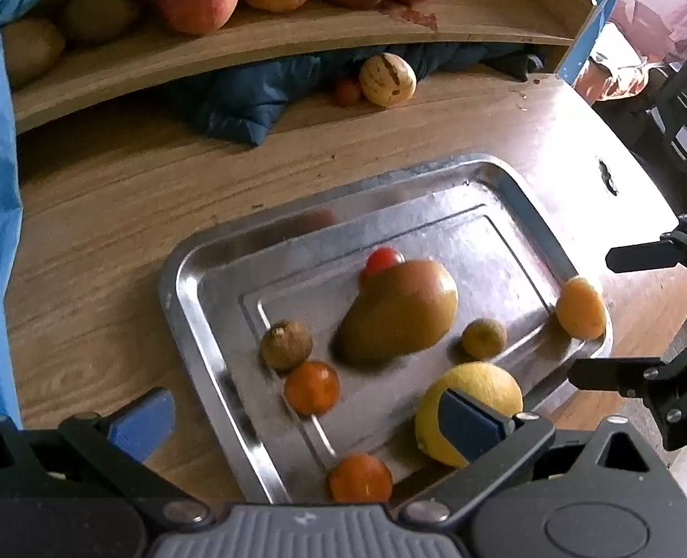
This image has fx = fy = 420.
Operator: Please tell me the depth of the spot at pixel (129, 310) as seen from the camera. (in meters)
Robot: 0.225 m
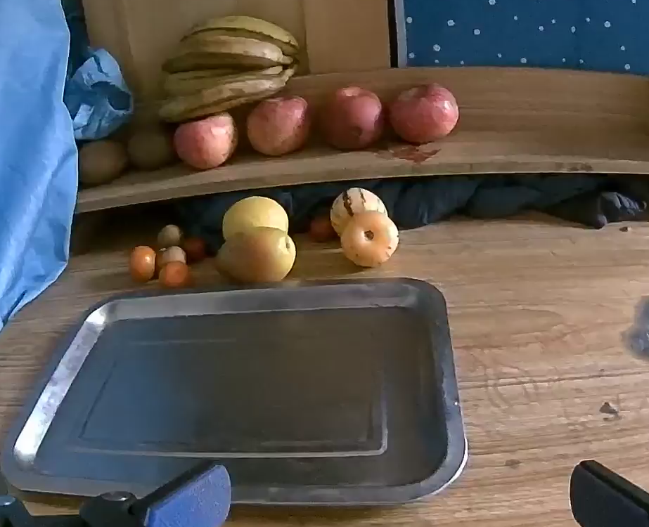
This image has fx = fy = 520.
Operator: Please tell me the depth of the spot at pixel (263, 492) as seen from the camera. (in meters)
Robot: 0.256 m
